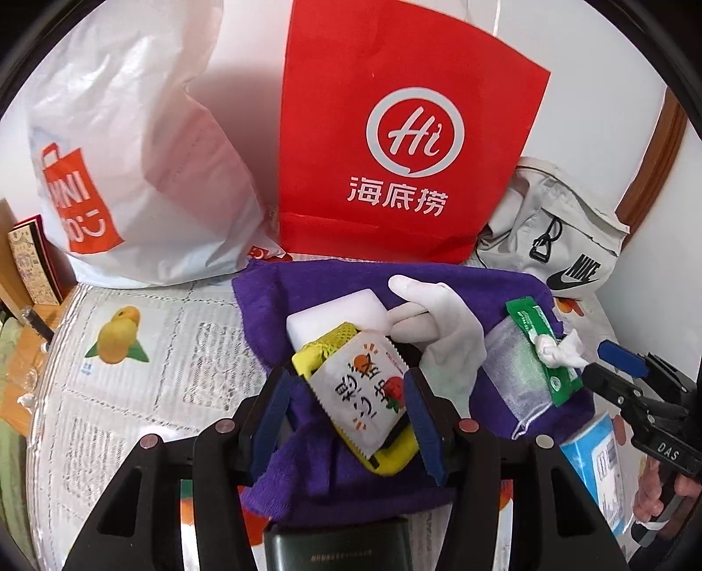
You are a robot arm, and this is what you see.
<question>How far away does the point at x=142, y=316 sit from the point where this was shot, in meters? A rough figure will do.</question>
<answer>The camera is 0.21 m from the point at x=142, y=316.</answer>
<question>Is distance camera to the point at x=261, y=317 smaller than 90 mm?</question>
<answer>nope</answer>
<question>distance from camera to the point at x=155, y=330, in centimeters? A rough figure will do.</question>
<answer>About 21 cm.</answer>
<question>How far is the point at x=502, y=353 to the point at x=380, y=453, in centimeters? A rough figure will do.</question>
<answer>Roughly 16 cm in a straight line.</answer>
